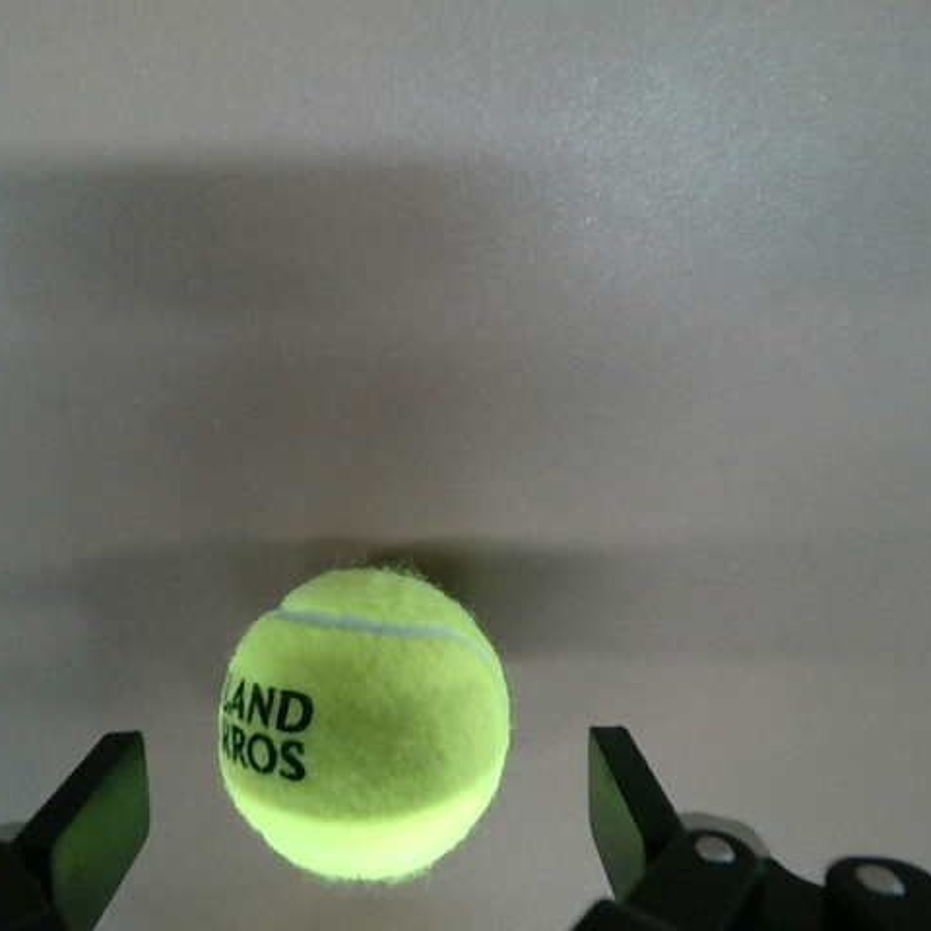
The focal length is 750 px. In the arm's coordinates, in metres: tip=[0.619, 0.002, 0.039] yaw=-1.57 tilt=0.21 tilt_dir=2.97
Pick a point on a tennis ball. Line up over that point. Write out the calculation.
Tennis ball: at (363, 706)
Going straight down, the gripper lands at: (368, 741)
Gap right in the picture ≈ 0.000 m
Gap up in the picture ≈ 0.015 m
Picture right, in the arm's axes = (cos(yaw), sin(yaw)) = (cos(-1.57), sin(-1.57)) = (0.001, -1.000)
Picture up, in the arm's axes = (-sin(yaw), cos(yaw)) = (1.000, 0.001)
Move = gap right × picture right + gap up × picture up = 0.000 × (0.001, -1.000) + 0.015 × (1.000, 0.001) = (0.015, 0.000) m
Target = tip + move = (0.619, 0.002) + (0.015, 0.000) = (0.634, 0.002) m
Length of the move = √(0.015² + 0.000²) = 0.015 m
Lined up to begin with (within 0.02 m)? 0.015 < 0.02, so yes
